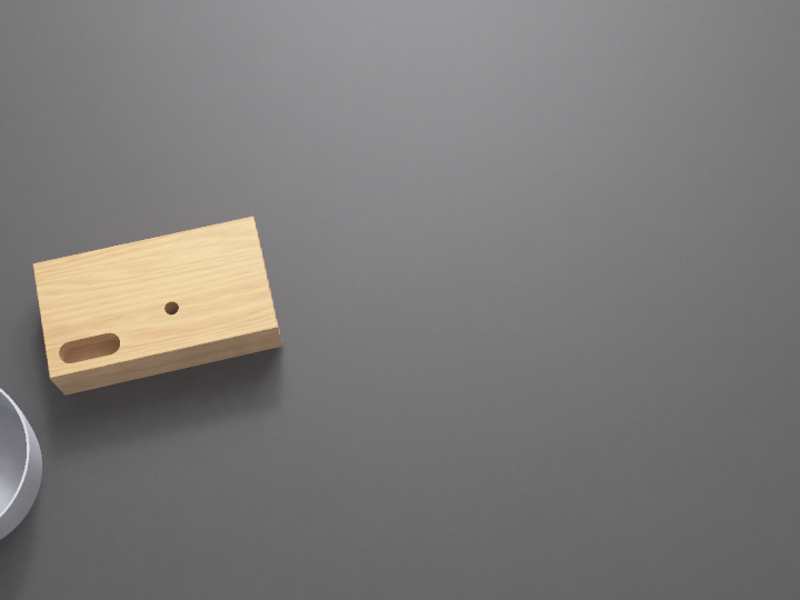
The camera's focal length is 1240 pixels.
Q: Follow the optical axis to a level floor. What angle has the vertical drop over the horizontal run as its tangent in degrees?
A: approx. 70°
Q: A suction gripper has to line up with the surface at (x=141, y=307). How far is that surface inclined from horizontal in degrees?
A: approx. 0°
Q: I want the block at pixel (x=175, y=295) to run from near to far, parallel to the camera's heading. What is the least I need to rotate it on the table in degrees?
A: approx. 75°
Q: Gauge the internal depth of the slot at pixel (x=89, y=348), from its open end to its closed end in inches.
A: approx. 0.6 inches
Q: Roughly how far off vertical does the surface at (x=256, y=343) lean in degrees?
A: approx. 0°
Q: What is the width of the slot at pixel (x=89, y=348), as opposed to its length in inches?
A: approx. 0.6 inches
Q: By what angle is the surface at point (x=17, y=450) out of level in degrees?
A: approx. 0°
